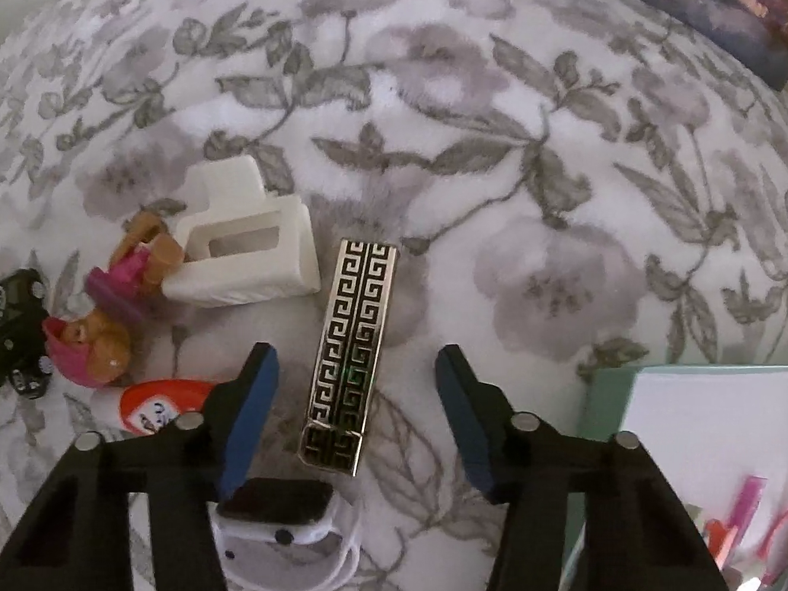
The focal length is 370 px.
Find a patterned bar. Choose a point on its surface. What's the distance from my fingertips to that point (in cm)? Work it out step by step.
Where the fingertips would meet: at (356, 355), depth ~ 12.9 cm
Patterned bar: at (332, 437), depth ~ 10.8 cm
Forward = object depth - fingertip depth = 10.8 - 12.9 = -2.1 cm
Right of the fingertips ~ -0.8 cm
Down from the fingertips ~ 2.3 cm
Total distance = sqrt(forward**2 + right**2 + down**2) = sqrt((-2.1)**2 + (-0.8)**2 + 2.3**2) = 3.2 cm
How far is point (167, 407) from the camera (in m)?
0.110
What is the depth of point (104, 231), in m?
0.158
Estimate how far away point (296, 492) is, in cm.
10.3
